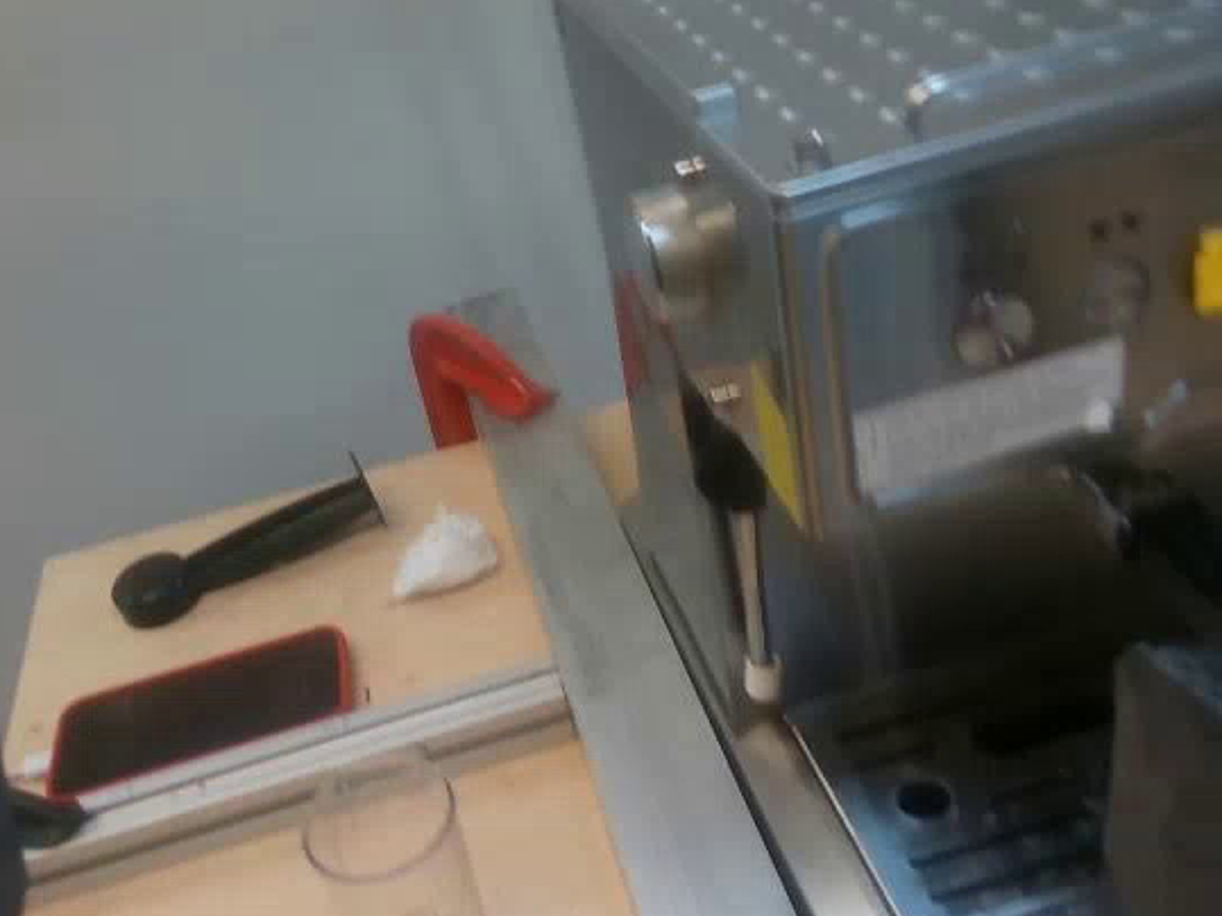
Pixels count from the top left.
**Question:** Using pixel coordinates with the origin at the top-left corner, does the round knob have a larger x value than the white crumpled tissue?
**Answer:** Yes.

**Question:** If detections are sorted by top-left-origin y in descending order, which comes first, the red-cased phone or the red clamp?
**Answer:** The red-cased phone.

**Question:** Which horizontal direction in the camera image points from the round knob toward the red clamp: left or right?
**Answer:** Left.

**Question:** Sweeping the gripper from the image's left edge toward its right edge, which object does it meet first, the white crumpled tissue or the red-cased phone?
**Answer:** The red-cased phone.

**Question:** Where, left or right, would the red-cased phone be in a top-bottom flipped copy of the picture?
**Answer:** Left.

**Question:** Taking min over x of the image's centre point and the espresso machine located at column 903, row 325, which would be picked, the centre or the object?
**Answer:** The centre.

